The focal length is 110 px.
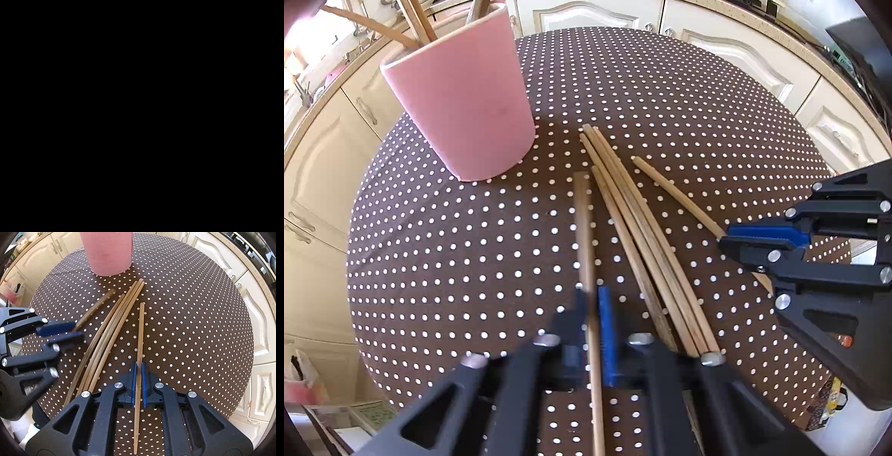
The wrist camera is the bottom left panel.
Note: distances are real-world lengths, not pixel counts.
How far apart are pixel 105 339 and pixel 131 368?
0.047 metres

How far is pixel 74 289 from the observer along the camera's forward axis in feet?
0.455

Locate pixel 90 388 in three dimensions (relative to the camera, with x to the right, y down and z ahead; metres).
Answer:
(-0.057, 0.060, 0.108)

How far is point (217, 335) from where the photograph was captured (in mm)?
131

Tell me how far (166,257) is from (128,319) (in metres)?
0.161

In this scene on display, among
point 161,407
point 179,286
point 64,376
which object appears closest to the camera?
point 161,407

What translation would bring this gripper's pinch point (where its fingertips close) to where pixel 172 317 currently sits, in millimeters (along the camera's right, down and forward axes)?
(43, -64, 4)

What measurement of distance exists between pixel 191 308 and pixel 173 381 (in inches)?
4.10

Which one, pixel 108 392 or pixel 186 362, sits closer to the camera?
pixel 108 392

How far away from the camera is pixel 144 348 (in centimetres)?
12.3

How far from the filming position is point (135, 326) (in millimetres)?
128

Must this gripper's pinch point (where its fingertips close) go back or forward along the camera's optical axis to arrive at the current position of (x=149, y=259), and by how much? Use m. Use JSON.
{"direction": "forward", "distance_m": 0.030}

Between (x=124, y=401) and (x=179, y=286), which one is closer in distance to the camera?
(x=124, y=401)

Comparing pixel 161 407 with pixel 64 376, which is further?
pixel 64 376

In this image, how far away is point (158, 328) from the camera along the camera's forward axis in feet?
0.422

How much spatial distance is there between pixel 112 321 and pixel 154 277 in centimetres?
9.8

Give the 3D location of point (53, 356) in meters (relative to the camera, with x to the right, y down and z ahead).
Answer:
(-0.078, 0.017, 0.074)

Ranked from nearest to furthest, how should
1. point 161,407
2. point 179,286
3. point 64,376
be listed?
point 161,407
point 64,376
point 179,286

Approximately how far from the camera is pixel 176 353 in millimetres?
123

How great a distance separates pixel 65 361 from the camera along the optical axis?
11.5cm

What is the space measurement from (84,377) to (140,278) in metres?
0.159

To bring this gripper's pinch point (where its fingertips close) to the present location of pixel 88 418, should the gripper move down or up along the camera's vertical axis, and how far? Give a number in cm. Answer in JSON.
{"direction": "down", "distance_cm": 1.7}

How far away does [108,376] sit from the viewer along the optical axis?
0.373 feet

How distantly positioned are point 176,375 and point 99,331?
10.7cm

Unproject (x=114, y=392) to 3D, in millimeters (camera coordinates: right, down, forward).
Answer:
(-18, 40, 70)

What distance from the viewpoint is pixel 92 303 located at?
0.438 feet

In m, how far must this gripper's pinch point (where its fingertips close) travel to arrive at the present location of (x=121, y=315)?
0.068
